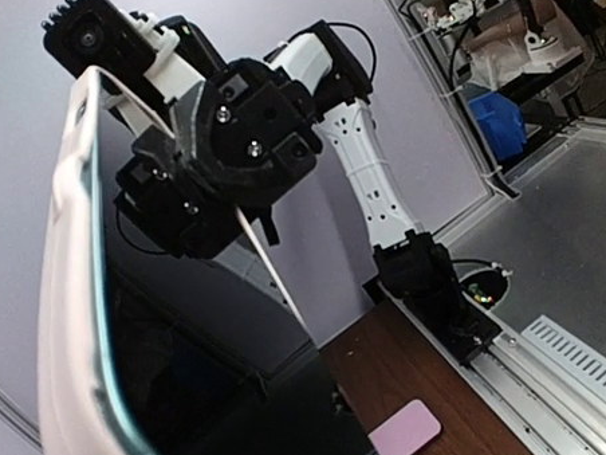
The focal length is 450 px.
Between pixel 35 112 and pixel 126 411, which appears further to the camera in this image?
pixel 35 112

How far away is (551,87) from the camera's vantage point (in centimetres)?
112.7

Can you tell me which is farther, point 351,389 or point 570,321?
point 351,389

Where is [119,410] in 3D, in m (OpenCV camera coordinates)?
(-0.018, 0.016, 0.038)

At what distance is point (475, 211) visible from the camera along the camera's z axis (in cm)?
78.1

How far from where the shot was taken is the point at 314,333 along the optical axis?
801mm

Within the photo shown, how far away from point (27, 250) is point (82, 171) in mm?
754

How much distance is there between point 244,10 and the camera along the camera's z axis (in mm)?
648

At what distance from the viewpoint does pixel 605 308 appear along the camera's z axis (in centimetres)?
43.7

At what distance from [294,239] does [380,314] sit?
7.47 inches

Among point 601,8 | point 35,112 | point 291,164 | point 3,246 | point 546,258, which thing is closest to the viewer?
point 291,164

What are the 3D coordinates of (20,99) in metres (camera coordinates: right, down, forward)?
(-0.458, -0.212, 0.622)

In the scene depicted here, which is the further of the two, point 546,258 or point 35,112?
point 35,112

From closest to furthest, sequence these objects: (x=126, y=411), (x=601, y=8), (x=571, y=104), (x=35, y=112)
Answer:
(x=126, y=411) → (x=35, y=112) → (x=571, y=104) → (x=601, y=8)

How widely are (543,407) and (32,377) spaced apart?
85.5 cm

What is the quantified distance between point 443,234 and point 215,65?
60.4 cm

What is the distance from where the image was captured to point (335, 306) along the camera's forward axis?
31.60 inches

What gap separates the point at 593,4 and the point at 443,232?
150.71 inches

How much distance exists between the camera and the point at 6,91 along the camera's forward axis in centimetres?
61.3

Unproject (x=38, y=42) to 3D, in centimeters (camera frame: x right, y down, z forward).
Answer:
(-42.6, -29.9, 60.4)

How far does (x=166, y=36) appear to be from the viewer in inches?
8.35

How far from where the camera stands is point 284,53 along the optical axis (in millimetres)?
476

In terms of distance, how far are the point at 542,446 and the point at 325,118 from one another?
462mm
